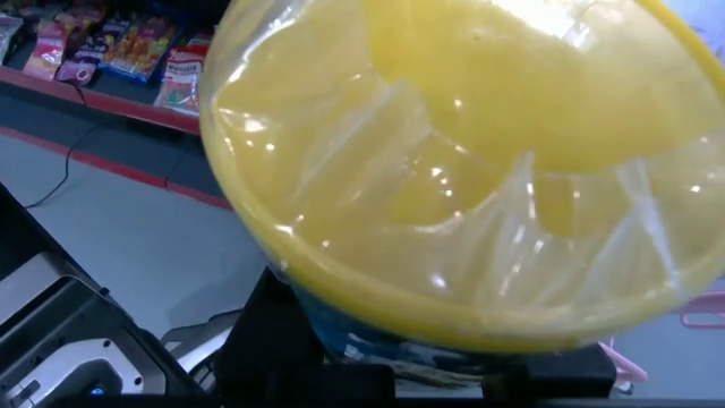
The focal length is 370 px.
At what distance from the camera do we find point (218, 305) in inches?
47.62

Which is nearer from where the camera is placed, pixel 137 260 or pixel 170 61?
pixel 170 61

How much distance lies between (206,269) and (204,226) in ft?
0.512

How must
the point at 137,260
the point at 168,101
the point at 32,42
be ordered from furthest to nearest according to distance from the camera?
the point at 137,260 > the point at 32,42 > the point at 168,101

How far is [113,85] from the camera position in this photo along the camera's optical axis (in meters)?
0.913

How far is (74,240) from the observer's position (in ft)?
4.466

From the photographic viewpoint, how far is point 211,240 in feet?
4.227

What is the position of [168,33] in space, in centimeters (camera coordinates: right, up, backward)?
(-48.2, 43.2, -92.6)

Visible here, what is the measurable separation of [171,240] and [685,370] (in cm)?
159.4

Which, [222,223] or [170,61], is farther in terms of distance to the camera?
[222,223]

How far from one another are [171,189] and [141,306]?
1.327 ft

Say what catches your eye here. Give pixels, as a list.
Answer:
- yellow lid (476, 170)

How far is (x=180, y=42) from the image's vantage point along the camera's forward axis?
0.924 m

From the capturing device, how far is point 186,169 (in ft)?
4.193

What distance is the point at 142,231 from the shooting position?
1.337 metres

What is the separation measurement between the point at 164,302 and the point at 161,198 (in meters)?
0.381

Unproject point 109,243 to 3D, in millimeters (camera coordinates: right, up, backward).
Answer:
(-907, -133, -1339)

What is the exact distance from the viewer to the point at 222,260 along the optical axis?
4.127 feet
